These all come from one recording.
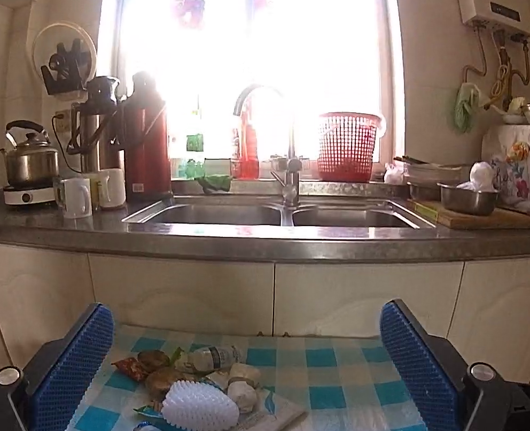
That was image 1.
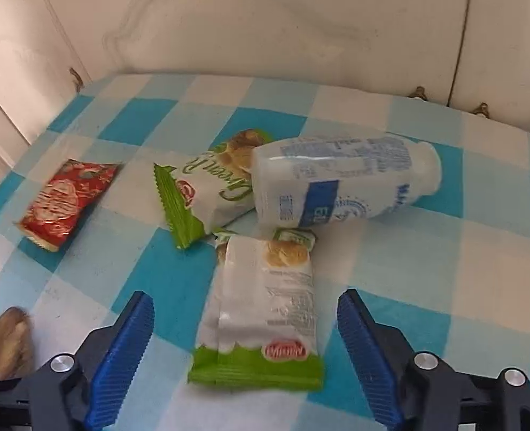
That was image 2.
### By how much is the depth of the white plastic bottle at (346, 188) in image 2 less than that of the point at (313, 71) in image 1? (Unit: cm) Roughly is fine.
103cm

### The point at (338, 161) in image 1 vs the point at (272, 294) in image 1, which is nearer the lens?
the point at (272, 294) in image 1

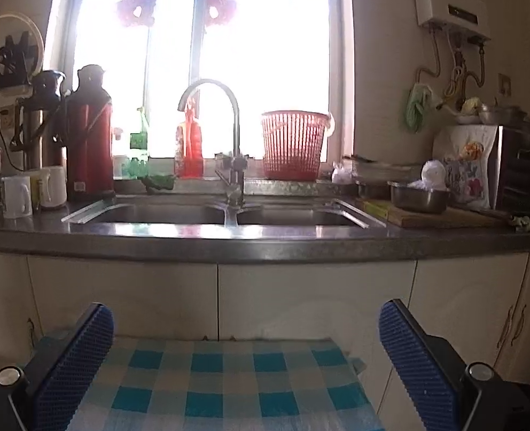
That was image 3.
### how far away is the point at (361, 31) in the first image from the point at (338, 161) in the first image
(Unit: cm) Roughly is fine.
58cm

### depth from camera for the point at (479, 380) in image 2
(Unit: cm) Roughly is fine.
7cm

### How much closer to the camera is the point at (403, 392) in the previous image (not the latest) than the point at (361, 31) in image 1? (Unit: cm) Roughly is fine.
106cm

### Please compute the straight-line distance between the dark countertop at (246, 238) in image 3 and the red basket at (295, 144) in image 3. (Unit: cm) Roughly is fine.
55cm

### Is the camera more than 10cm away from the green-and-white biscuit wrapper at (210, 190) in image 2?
yep

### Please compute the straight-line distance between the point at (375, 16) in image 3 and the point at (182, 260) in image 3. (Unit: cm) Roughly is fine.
109cm

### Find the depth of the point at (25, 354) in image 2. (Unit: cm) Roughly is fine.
12cm

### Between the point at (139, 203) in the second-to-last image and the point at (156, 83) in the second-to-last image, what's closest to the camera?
the point at (139, 203) in the second-to-last image

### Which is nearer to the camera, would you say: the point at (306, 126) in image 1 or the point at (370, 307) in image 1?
the point at (370, 307) in image 1

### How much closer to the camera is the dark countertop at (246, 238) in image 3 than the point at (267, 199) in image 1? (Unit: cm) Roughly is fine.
50cm

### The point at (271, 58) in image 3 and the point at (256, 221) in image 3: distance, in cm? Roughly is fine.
67cm

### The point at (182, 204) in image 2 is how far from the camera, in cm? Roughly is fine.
18cm

